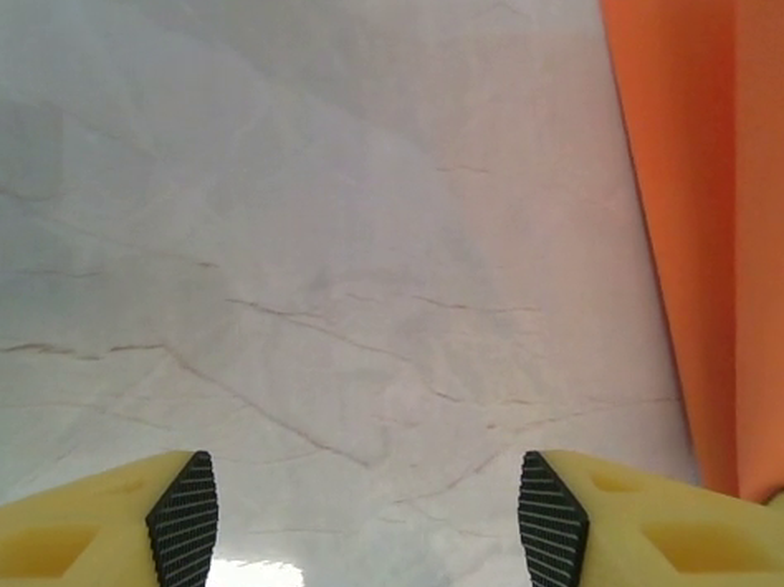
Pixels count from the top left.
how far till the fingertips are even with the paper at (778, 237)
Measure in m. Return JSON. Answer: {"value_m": 0.076}
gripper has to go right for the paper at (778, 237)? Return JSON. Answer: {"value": true}
